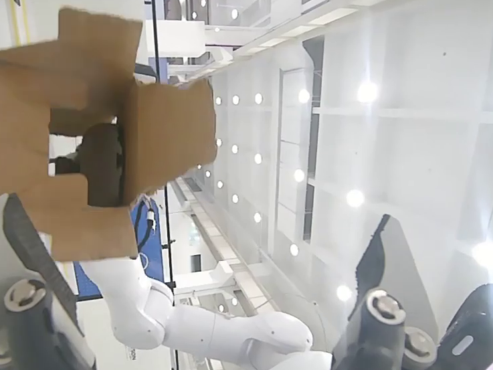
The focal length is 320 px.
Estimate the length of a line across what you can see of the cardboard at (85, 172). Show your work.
True size ≈ 11.5 cm
Opposite edges: (82, 259), (91, 13)
Size in the image = √((91 - 82)² + (259 - 13)²) = 246 px
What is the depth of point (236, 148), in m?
8.231
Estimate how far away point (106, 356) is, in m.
3.619
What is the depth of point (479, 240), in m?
3.766
